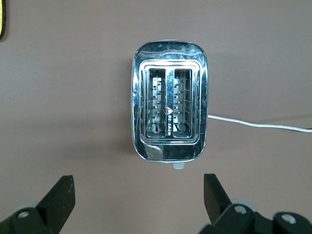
Roughly how long would you say the toaster at (169, 104) is?
Answer:
Roughly 24.9 cm
Determine the physical width of the toaster at (169, 104).
Answer:
Roughly 15.3 cm
The toaster at (169, 104) — depth?
Answer:
Roughly 44.2 cm
